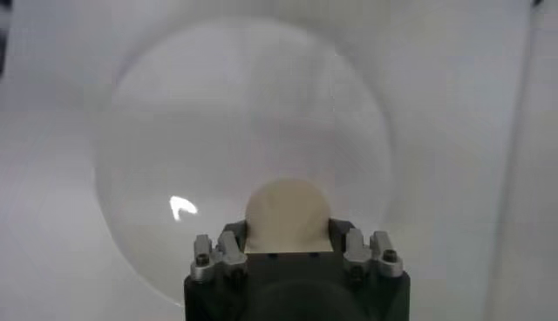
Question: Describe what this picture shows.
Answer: A large, round, see-through disc lies on a pale surface, with a bright reflection on its left side. At the bottom of the view is a dark gripper with grey metal parts, and a smooth beige rounded shape sits between its two sides.

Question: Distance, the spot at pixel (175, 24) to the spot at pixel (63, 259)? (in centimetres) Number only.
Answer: 28.6

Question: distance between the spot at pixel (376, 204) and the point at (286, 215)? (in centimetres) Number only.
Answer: 14.1

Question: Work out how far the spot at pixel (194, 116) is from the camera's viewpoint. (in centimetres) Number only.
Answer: 31.1

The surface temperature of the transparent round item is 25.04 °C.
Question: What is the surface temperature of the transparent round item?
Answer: Its surface temperature is 25.04 °C.

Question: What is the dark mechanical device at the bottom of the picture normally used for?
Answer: It is normally used for grasping and holding objects so they can be moved.

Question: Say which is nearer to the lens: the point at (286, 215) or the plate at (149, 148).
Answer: point at (286, 215)

